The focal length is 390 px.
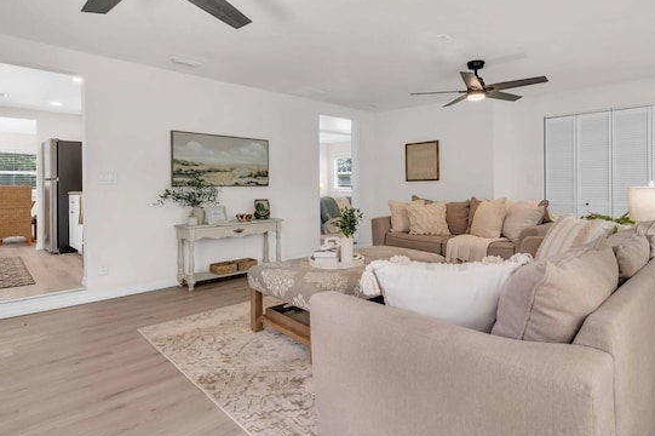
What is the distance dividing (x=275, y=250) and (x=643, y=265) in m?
4.31

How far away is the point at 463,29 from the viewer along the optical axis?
10.1 feet

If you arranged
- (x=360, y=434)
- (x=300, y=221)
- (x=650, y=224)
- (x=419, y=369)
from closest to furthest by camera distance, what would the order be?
(x=419, y=369), (x=360, y=434), (x=650, y=224), (x=300, y=221)

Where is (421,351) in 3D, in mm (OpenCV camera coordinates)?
(264, 369, 1067)

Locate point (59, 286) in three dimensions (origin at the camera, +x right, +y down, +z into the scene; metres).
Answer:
(-2.78, 0.71, 4.23)

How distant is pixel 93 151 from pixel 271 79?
2038mm

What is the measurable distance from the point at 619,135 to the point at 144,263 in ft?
19.2

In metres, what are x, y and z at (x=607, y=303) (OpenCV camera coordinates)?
(0.79, 0.24, 1.05)

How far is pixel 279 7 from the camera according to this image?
275cm

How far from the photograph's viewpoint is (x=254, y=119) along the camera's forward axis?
5109mm

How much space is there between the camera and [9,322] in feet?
11.1

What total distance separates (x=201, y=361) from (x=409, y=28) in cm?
292

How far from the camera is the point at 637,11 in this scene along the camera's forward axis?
8.78 feet

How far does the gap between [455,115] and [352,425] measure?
17.2 ft

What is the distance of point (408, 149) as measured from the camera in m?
6.30

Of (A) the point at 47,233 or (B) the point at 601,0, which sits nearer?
(B) the point at 601,0

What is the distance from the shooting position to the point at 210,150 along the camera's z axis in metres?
4.70

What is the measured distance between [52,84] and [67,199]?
2000 mm

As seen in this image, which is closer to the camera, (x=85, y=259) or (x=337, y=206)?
(x=85, y=259)

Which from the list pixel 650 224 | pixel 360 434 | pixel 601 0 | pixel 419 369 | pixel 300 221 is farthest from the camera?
pixel 300 221

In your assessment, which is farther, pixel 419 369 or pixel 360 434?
pixel 360 434

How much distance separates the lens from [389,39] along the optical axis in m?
3.30

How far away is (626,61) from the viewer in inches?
147
